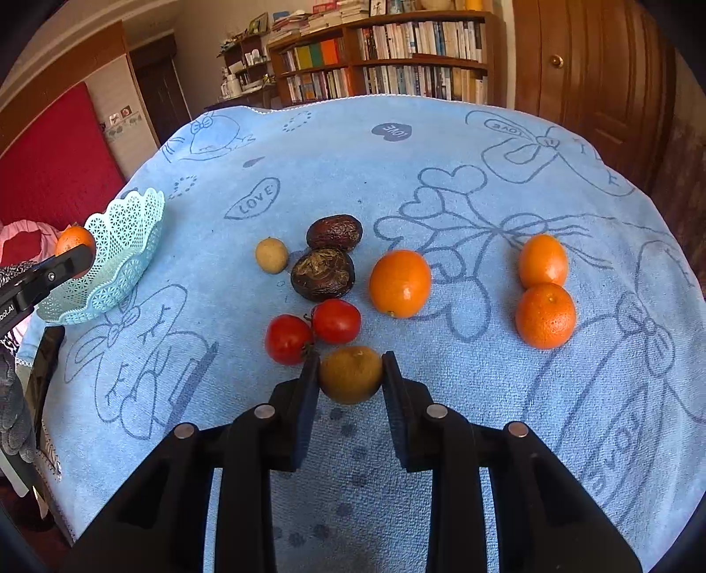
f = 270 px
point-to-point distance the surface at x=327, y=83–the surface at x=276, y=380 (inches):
76.3
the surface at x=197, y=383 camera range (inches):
5.8
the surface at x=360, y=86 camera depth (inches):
50.6
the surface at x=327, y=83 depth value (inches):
56.3
